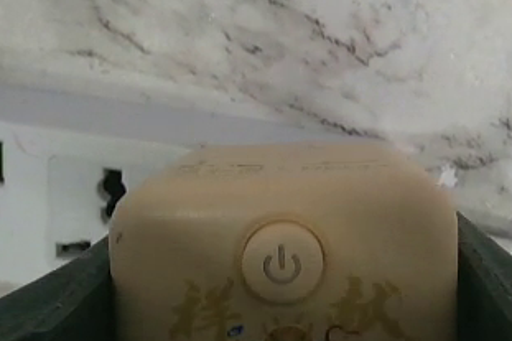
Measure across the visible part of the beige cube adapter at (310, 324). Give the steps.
Real span ≈ 5.5 cm
Opposite edges: (118, 332), (455, 319)
Span in pixels = √((455 − 118)² + (332 − 319)²) = 337 px
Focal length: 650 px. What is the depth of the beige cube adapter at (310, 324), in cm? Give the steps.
Distance from the camera = focal length × real span ÷ span in pixels = 650 × 5.5 ÷ 337 = 10.6 cm
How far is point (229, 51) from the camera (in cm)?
19.2
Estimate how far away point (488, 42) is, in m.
0.191
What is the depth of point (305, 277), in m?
0.103
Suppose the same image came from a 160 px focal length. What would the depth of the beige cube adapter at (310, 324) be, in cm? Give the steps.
Distance from the camera = focal length × real span ÷ span in pixels = 160 × 5.5 ÷ 337 = 2.6 cm
